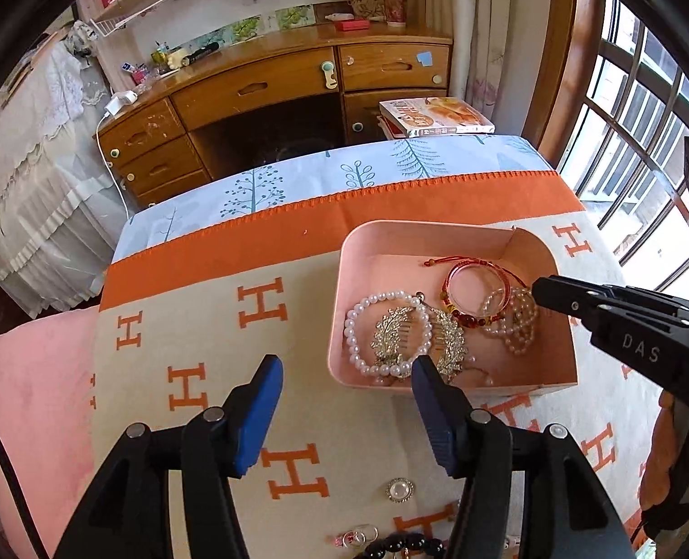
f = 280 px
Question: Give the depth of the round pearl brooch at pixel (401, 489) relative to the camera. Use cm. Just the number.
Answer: 15.6

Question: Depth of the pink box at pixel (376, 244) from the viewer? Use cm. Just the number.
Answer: 23.9

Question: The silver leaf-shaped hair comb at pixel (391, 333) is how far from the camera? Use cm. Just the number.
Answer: 20.5

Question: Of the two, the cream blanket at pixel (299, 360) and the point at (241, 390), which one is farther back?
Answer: cream blanket at pixel (299, 360)

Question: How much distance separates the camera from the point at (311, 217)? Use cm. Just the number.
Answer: 28.8

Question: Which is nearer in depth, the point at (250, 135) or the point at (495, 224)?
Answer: point at (495, 224)

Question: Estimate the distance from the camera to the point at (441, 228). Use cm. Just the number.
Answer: 21.4

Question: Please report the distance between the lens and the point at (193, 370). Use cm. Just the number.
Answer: 21.8

